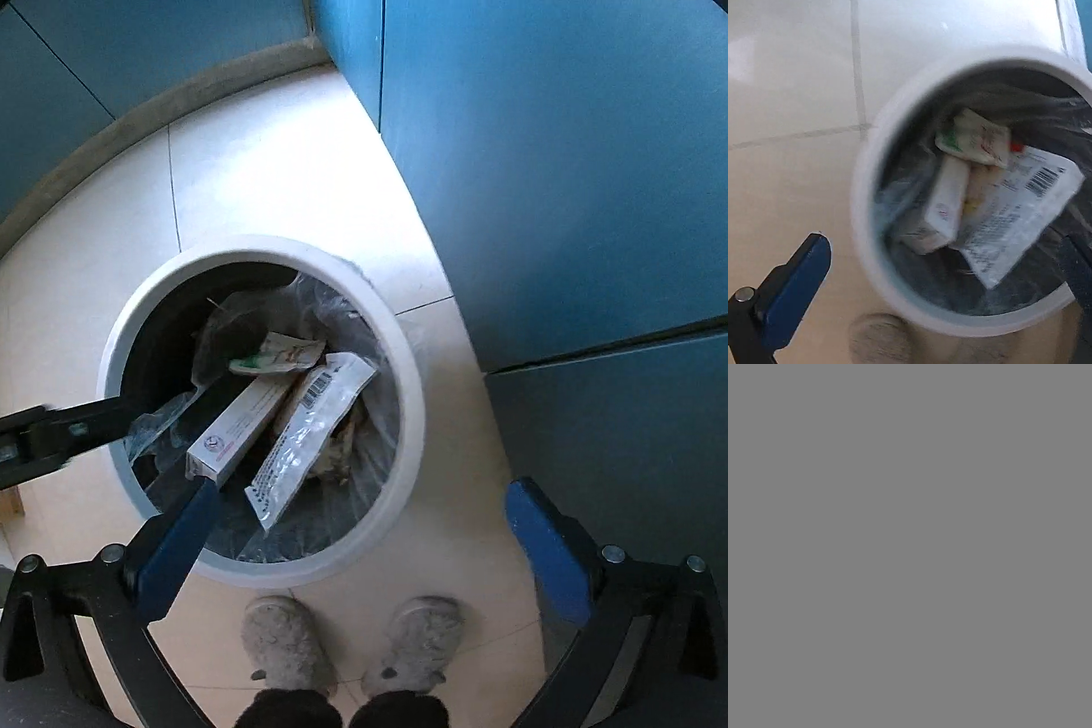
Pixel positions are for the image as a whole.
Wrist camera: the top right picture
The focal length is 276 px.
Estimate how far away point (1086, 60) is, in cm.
38.0
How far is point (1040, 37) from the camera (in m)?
0.469
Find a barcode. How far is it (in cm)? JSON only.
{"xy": [1042, 181], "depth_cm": 27.3}
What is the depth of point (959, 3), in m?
0.444
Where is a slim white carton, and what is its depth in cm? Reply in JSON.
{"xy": [941, 205], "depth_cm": 26.8}
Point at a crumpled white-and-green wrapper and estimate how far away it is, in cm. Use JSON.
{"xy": [977, 137], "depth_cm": 32.7}
